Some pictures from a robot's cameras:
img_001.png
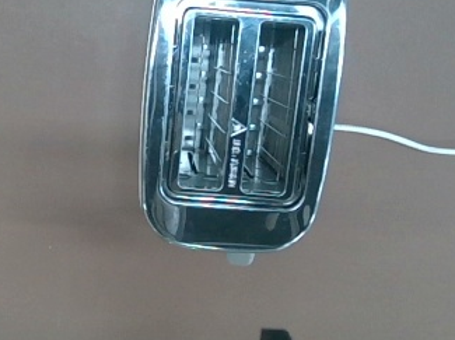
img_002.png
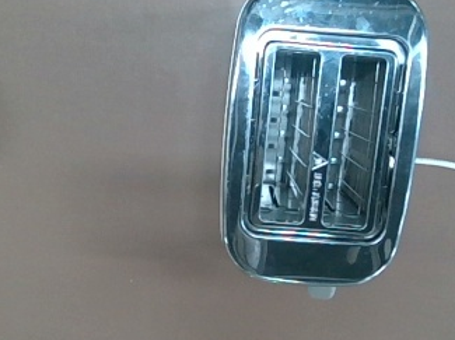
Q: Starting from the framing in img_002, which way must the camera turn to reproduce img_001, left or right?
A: right
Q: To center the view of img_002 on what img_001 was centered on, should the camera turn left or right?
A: right
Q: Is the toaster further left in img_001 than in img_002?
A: yes
